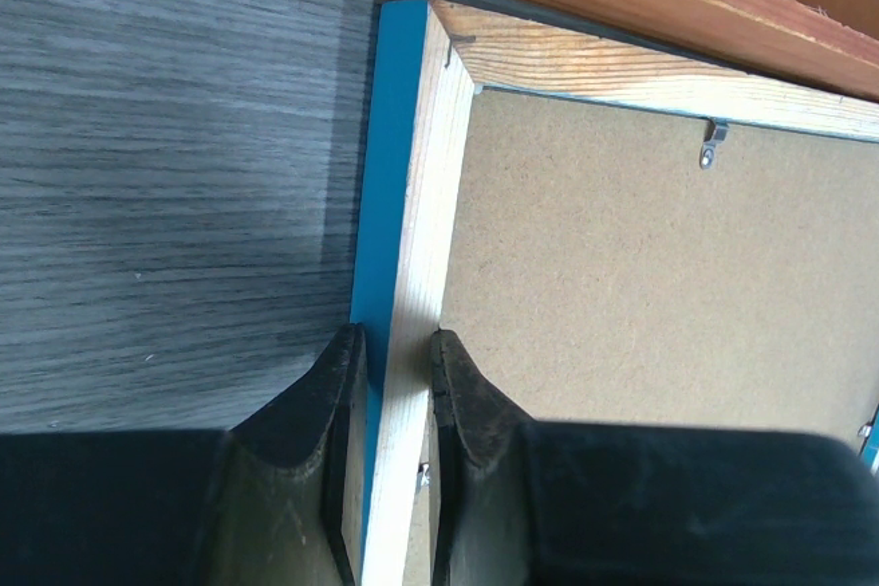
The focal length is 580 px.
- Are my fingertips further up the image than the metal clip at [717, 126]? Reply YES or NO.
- NO.
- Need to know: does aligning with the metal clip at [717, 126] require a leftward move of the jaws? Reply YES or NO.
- NO.
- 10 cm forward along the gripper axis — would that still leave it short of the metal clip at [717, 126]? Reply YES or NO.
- NO.
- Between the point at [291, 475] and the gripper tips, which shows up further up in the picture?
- The gripper tips.
